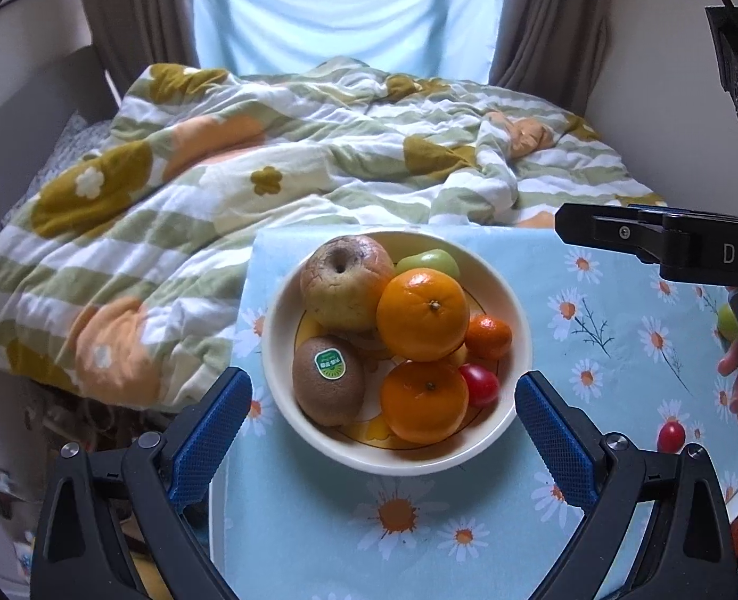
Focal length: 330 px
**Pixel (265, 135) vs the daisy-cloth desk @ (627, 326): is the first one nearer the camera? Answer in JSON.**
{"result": false}

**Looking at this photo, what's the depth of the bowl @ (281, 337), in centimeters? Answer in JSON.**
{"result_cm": 24.1}

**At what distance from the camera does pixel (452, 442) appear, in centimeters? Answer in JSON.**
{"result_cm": 20.4}

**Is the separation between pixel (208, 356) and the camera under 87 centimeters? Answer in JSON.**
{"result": true}

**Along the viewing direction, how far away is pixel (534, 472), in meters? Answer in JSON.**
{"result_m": 0.204}

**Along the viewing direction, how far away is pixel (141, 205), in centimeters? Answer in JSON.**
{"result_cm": 55.1}

